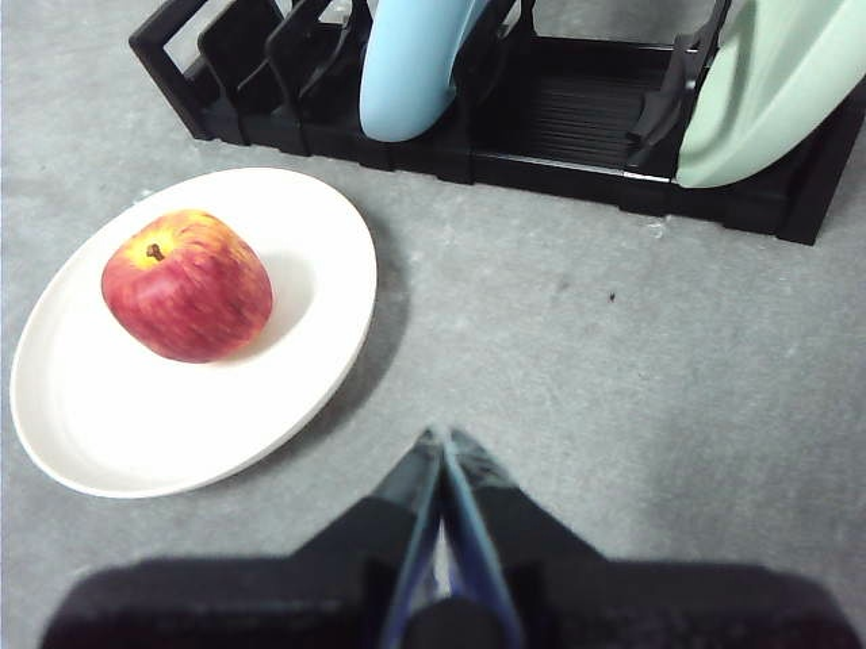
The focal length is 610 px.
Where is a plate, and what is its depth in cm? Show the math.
Pixel: (118, 419)
Endpoints: (27, 450), (360, 217)
Apparent size = sqrt((360 - 27)^2 + (450 - 217)^2) = 406 px
Real size ≈ 19.4 cm
Depth = focal length * real size / apparent size = 610 * 19.4 / 406 = 29.1 cm
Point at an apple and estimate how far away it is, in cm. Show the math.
Pixel: (184, 284)
Endpoints: (135, 235), (243, 343)
Apparent size = sqrt((243 - 135)^2 + (343 - 235)^2) = 153 px
Real size ≈ 7.1 cm
Depth = focal length * real size / apparent size = 610 * 7.1 / 153 = 28.3 cm
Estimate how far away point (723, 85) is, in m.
0.34
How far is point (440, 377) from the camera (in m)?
0.29
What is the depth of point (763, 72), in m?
0.30
